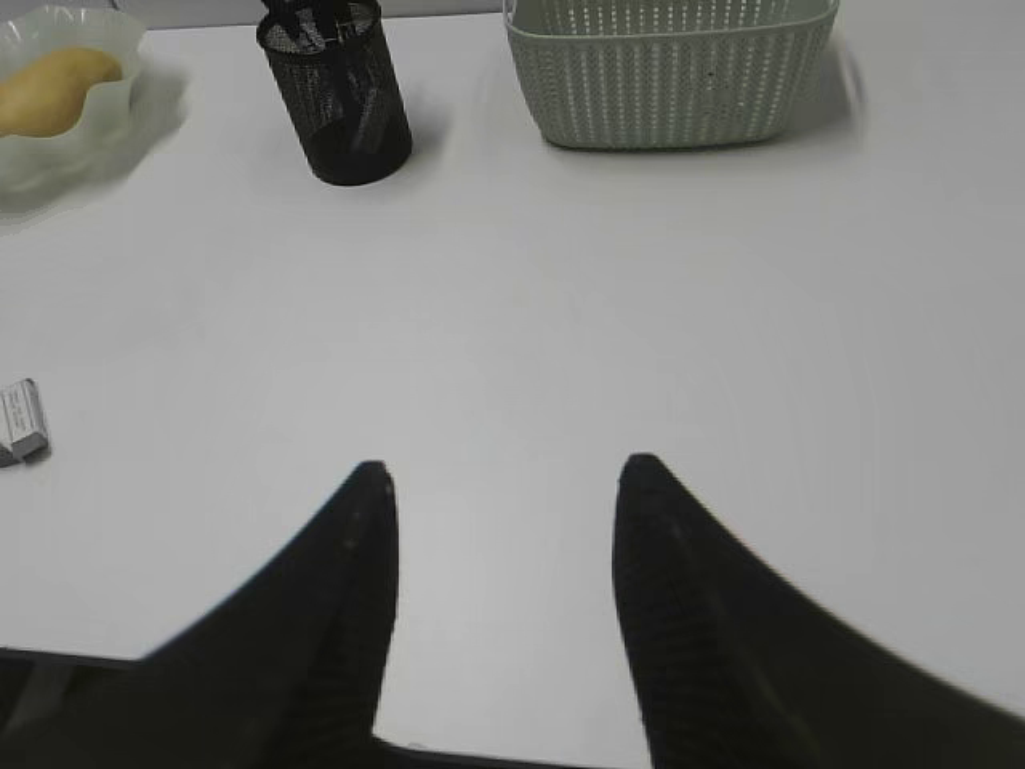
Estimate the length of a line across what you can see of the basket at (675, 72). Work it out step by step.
Physical size ≈ 17.7 cm
Edges: (518, 75), (817, 75)
Size in pixels = 817 - 518 = 299 px
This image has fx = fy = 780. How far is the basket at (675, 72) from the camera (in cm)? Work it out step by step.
Distance = focal length × physical size / size in pixels = 780 × 17.7 / 299 = 46.2 cm
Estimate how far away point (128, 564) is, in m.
0.378
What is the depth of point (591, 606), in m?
0.335
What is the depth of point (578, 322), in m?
0.432
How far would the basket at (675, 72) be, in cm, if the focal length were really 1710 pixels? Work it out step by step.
Distance = focal length × physical size / size in pixels = 1710 × 17.7 / 299 = 101.2 cm
